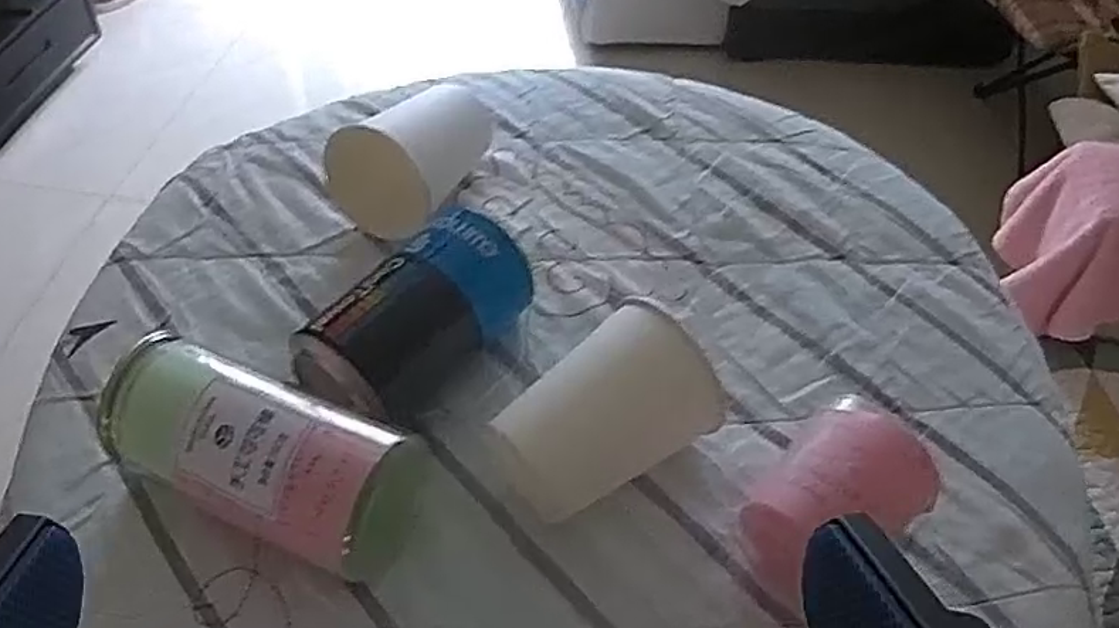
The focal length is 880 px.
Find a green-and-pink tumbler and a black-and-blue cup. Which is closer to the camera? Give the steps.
Green-and-pink tumbler: at (265, 458), depth ≈ 33.2 cm
Black-and-blue cup: at (414, 309), depth ≈ 38.9 cm
Depths: 33.2 < 38.9
Answer: green-and-pink tumbler
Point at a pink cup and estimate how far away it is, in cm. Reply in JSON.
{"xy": [843, 494], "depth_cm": 30.9}
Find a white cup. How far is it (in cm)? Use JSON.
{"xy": [606, 411], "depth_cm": 35.3}
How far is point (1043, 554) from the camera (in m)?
0.324
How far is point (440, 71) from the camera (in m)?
1.935
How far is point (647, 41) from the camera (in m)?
1.921
